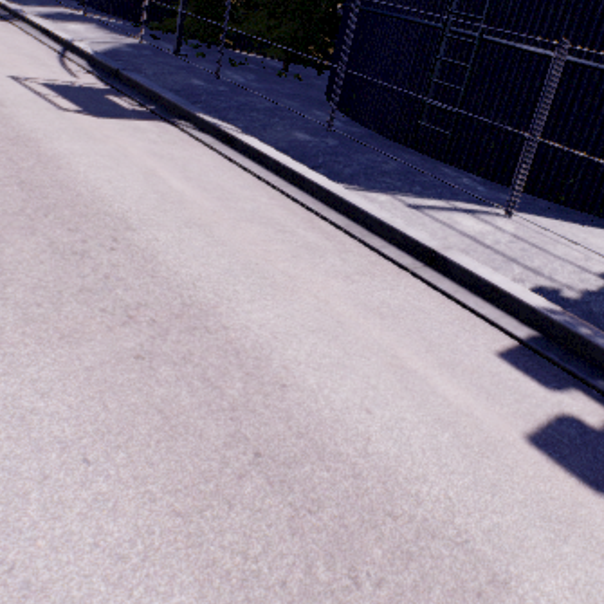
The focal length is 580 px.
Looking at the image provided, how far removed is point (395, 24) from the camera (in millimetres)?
13378

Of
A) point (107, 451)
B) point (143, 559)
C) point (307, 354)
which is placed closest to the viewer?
point (143, 559)

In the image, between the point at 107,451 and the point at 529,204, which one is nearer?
the point at 107,451

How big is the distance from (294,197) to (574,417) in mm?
5090

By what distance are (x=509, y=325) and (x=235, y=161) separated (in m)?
5.51

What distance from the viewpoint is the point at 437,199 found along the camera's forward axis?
398 inches

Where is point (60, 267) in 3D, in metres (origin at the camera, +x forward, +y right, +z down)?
(5.64, -2.11, -0.37)

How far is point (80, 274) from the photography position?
220 inches

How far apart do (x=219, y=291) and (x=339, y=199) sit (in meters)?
3.22

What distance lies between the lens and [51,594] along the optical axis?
10.1 feet

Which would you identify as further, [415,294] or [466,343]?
[415,294]

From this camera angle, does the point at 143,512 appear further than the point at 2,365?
No

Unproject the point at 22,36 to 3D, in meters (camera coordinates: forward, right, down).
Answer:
(16.35, -7.55, -7.40)

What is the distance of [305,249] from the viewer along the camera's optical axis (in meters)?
7.06

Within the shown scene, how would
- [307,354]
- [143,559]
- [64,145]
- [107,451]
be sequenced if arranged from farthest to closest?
[64,145], [307,354], [107,451], [143,559]

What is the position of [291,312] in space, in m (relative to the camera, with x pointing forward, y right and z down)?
(5.66, -0.06, 0.06)

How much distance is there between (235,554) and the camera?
3.35 metres

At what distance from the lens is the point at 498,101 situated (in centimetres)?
1159

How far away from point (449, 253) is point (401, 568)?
4422 mm

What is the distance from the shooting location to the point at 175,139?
33.6 feet

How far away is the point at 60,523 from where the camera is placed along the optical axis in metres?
3.38

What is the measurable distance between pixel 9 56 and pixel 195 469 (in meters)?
13.2

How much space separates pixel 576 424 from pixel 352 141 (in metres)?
9.34
